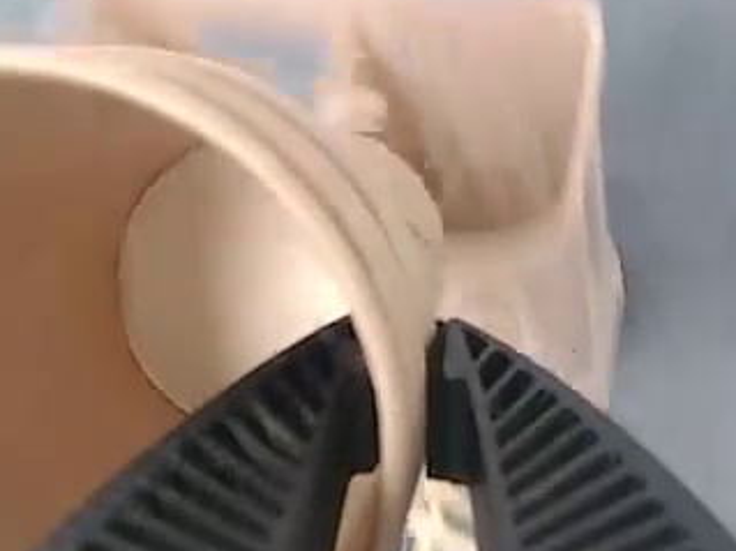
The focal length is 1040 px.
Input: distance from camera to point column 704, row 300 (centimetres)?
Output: 37.4 centimetres
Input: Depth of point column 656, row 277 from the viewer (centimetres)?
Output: 38.2 centimetres
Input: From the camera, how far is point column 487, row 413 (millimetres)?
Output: 115 millimetres
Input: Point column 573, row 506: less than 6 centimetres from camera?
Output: nope
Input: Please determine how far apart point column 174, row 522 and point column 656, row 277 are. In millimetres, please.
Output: 310 millimetres
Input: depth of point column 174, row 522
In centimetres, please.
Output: 9.8 centimetres
